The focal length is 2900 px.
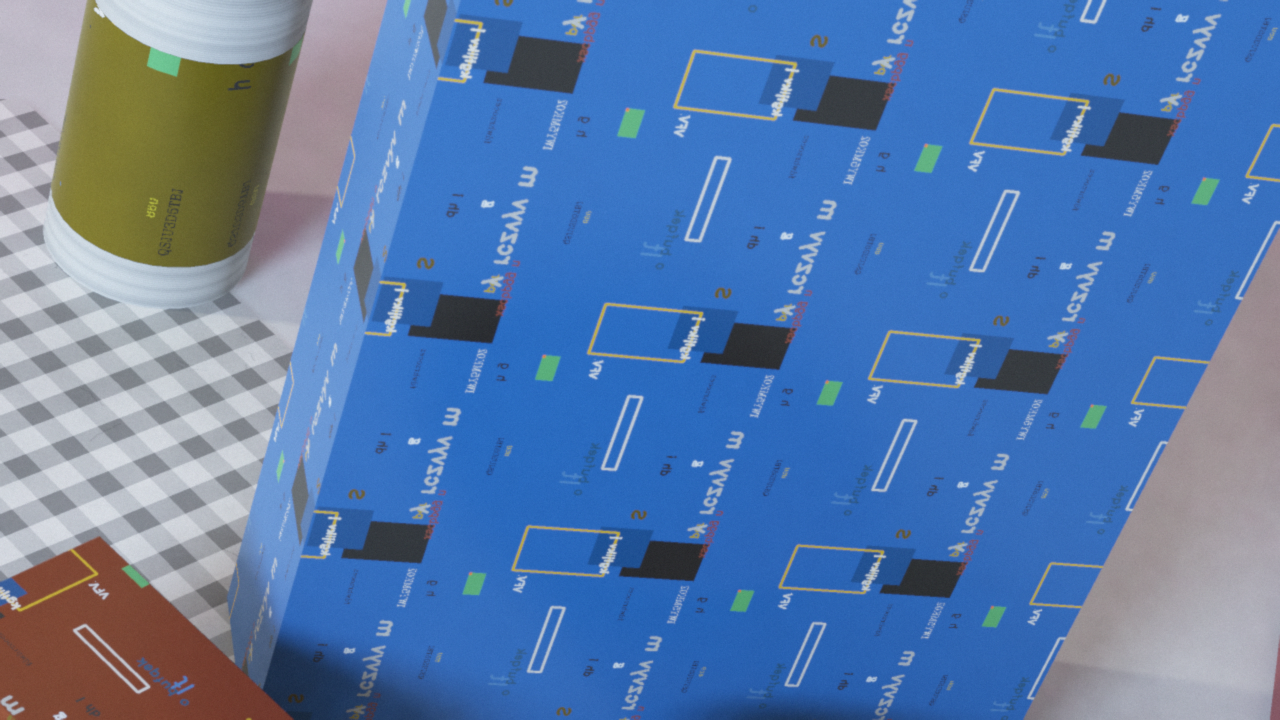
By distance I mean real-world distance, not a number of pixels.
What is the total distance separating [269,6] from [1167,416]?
10.10 inches

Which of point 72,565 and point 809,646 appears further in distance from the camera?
point 809,646

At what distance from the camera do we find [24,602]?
25.14 inches

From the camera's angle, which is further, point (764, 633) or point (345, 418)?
point (764, 633)

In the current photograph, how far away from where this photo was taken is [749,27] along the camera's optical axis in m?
0.582

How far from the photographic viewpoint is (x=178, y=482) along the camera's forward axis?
760mm

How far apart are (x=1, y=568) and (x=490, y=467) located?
14.5 centimetres

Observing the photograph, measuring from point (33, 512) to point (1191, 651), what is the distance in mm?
325

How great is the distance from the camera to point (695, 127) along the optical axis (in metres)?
0.596

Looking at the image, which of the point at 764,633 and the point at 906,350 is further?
the point at 764,633

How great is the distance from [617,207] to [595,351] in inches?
1.56

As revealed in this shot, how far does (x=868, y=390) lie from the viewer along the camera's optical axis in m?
0.655

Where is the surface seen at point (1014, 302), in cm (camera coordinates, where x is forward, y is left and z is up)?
(64.6, -8.3, 1.3)

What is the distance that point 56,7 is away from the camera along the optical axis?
91.1 centimetres

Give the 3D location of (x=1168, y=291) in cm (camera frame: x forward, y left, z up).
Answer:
(65.3, -11.9, 1.5)

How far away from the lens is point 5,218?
2.700 ft

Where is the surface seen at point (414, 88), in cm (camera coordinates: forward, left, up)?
(59.3, 4.6, 5.5)

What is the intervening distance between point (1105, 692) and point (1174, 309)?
0.176 meters

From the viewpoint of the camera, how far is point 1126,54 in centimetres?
60.5

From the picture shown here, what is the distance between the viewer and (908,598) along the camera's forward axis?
27.73 inches

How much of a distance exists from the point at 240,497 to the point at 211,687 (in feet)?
0.435
